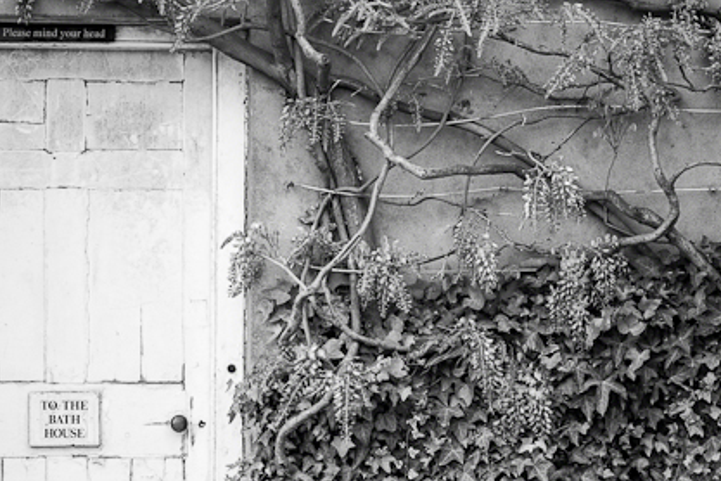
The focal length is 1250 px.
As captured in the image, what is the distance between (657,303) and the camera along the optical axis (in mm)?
4965

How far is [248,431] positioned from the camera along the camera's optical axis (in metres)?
5.02

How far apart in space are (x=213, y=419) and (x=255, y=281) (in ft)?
2.07

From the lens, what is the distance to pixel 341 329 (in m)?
4.94

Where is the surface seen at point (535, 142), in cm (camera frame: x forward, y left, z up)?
(525, -72, 40)

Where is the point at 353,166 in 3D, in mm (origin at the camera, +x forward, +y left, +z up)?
(5123, 29, 298)

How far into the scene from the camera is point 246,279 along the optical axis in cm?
488

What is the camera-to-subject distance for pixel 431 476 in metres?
4.84

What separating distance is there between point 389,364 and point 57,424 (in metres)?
1.43

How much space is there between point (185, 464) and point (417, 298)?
120 cm

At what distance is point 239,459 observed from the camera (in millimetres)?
5054

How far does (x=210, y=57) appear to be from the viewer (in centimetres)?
526

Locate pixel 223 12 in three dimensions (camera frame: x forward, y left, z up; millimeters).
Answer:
(5035, 547, 907)

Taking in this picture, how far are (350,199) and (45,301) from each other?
1.34m

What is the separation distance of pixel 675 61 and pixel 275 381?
2.14 m

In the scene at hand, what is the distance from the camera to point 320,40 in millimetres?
5148

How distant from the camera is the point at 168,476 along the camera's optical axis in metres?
5.19

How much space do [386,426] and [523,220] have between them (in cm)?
106
